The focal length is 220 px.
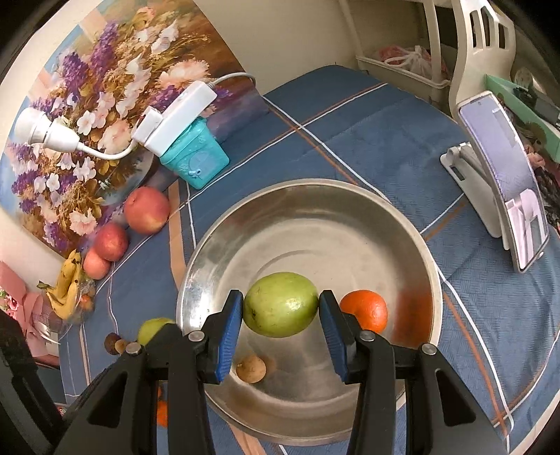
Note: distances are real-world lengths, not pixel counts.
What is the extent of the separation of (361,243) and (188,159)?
243 millimetres

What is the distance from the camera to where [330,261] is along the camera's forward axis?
0.192m

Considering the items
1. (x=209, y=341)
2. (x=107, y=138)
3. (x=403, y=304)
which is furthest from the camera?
(x=107, y=138)

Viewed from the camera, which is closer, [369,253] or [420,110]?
[369,253]

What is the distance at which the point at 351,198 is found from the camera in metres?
0.178

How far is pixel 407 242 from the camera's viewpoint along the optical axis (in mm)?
144

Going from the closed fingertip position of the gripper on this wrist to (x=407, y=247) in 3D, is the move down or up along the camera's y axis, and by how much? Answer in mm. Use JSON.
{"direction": "up", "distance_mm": 31}

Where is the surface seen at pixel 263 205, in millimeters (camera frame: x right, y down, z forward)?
(-16, -35, 216)

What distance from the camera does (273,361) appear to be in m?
0.173

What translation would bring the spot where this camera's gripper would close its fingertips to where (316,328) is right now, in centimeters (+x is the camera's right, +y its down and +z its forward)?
(3.1, 4.0, 4.3)

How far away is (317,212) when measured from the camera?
20.5 centimetres

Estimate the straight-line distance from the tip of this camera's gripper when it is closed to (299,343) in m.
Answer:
0.071

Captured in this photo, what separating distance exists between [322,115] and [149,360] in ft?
1.103

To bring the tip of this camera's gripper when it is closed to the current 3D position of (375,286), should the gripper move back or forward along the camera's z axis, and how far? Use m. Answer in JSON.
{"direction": "forward", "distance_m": 0.036}

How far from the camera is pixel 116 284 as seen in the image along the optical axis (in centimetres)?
31.3

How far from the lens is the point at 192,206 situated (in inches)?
11.63

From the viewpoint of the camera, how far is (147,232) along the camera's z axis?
295 millimetres

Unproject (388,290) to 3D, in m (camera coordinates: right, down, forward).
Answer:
(0.090, 0.041, 0.158)

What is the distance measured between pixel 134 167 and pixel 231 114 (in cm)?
19.6

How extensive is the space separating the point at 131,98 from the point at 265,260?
332mm

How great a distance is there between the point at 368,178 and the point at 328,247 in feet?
0.288

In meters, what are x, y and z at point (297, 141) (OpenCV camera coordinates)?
(0.025, -0.134, 0.270)

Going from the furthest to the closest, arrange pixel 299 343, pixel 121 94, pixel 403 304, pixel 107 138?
1. pixel 107 138
2. pixel 121 94
3. pixel 299 343
4. pixel 403 304

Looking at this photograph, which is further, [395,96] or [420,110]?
[395,96]

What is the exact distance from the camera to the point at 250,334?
0.631ft

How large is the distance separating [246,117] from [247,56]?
0.144 meters
